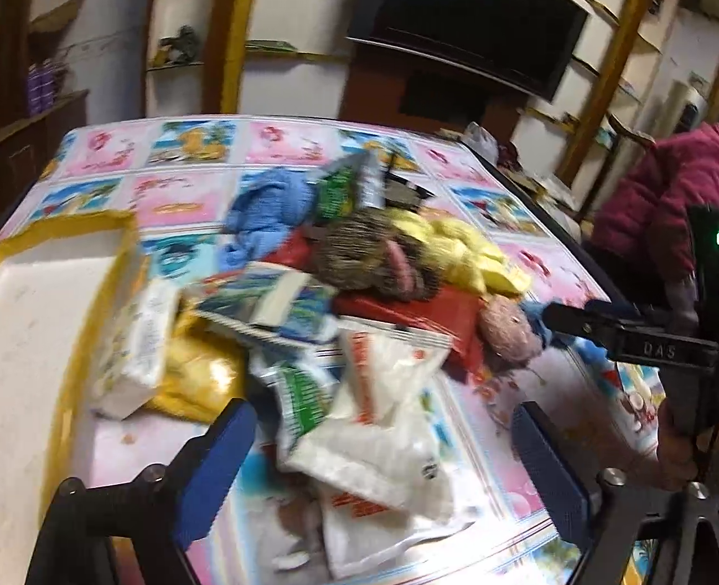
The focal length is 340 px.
- What's farther from the viewpoint: the blue cloth at (271, 203) or the white plastic packet at (387, 425)?
- The blue cloth
- What's farther from the viewpoint: the point at (459, 106) or the pink plush at (508, 328)?
- The point at (459, 106)
- What's farther from the viewpoint: the tissue pack at (138, 342) or the yellow towel at (470, 253)?
- The yellow towel
- What's farther from the viewpoint: the point at (151, 287) or the point at (551, 288)?
- The point at (551, 288)
- What's farther from the viewpoint: the point at (202, 451) or the point at (641, 393)?
- The point at (641, 393)
- What's farther from the viewpoint: the point at (532, 502) or the point at (368, 30)?
- The point at (368, 30)
- Roughly how far is the pink plush at (508, 328) from the yellow towel at (470, 253) in the actual scene? Measure in inches.
- Approximately 2.6 in
- How distant is the blue cloth at (271, 203) from the point at (641, 393)? Measure in inches.
- Approximately 15.1 in
